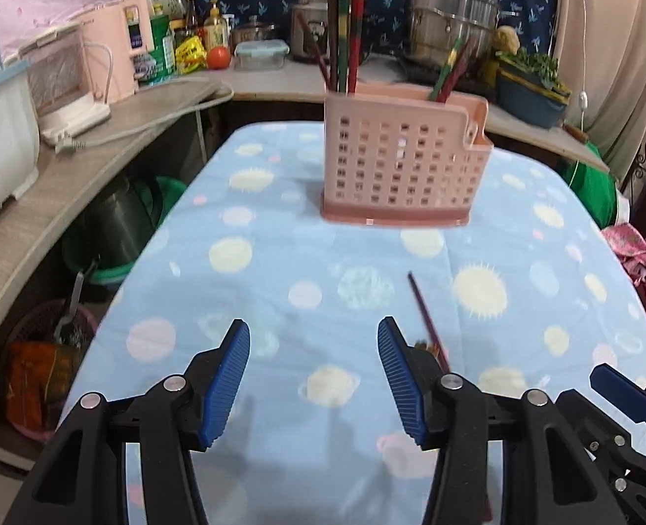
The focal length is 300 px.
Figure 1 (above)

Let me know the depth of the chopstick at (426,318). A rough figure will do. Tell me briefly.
Depth: 26 cm.

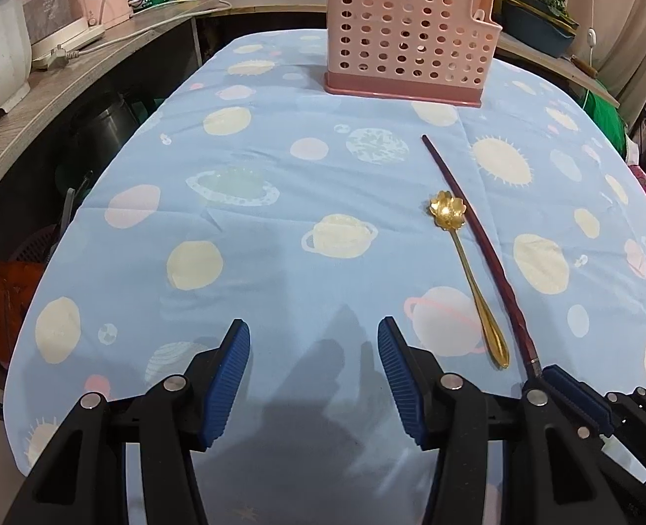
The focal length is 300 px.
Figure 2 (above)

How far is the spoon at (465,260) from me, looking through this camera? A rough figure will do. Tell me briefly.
18 cm, roughly.

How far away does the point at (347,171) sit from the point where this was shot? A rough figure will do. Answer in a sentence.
I'd say 21 cm.

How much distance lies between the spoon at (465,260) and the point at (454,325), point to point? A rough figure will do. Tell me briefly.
roughly 5 cm

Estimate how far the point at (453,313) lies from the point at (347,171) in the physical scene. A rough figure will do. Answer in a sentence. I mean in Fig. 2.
I'd say 12 cm.

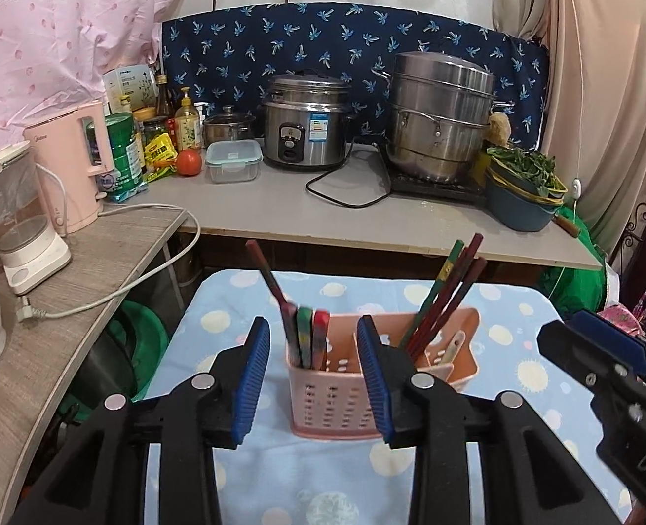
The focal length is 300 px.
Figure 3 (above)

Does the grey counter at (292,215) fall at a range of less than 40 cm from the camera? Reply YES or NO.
NO

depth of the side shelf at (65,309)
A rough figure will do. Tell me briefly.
Estimated at 32 cm.

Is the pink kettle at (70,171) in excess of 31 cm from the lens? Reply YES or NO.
YES

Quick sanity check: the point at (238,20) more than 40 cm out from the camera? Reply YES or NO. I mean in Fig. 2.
YES

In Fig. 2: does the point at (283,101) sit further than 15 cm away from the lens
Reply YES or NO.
YES

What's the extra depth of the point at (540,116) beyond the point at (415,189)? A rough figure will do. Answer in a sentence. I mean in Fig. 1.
I'd say 28 cm.

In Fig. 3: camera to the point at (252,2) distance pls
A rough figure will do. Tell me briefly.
79 cm from the camera.

